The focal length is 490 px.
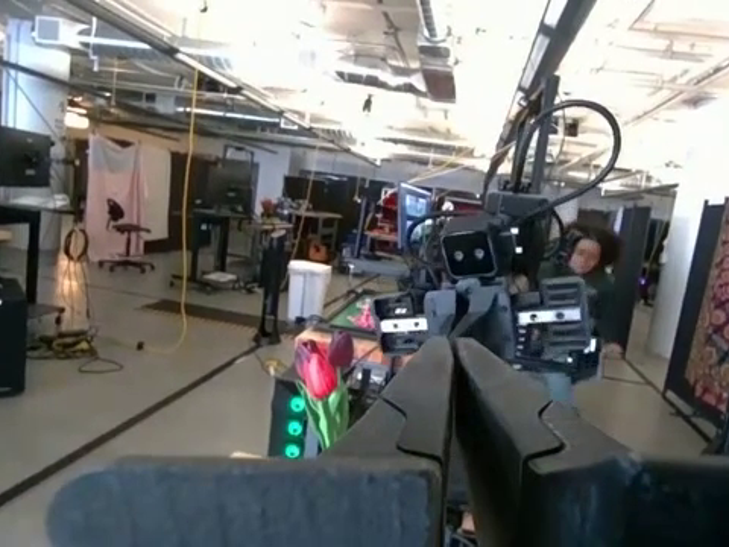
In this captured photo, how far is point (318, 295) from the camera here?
15.712ft

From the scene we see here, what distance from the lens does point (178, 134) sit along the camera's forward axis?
587.4 cm

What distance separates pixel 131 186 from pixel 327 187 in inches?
86.31

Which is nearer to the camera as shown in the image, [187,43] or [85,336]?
[85,336]

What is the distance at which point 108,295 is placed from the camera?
17.012 ft

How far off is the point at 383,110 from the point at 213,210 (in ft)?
7.29

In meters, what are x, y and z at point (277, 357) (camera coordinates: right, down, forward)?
(-0.683, 0.671, 3.990)

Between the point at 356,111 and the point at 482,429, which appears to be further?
the point at 356,111

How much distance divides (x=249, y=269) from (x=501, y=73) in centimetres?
352.9

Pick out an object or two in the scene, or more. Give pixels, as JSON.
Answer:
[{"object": "person", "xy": [600, 252]}]

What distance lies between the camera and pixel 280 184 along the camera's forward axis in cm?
585.0

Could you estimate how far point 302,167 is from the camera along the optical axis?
19.229 ft

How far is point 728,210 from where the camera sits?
3.31 meters

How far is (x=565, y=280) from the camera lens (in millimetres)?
376

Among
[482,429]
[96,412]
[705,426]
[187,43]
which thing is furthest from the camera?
[187,43]

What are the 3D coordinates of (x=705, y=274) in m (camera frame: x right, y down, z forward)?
(2.622, 0.005, 3.536)

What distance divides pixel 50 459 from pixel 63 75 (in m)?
4.60

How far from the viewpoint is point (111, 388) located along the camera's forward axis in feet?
10.35
